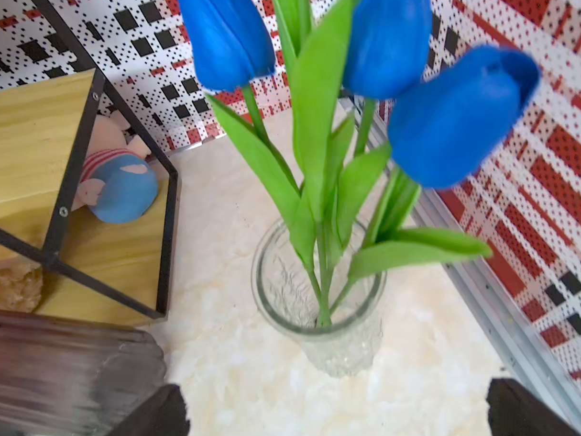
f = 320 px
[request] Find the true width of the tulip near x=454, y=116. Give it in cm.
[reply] 2.7 centimetres
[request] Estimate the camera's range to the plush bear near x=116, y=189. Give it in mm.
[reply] 392 millimetres
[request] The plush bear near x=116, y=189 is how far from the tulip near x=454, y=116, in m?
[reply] 0.426 metres
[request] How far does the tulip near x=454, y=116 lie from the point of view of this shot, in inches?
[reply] 3.6 inches
